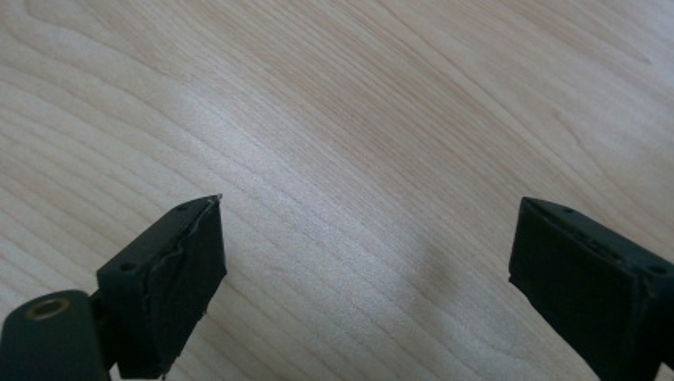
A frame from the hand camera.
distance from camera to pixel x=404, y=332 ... 0.12 m
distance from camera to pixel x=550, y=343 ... 0.12 m
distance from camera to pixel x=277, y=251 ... 0.12 m
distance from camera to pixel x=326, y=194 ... 0.13 m
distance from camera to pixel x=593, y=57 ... 0.16 m
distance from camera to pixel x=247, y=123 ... 0.13 m
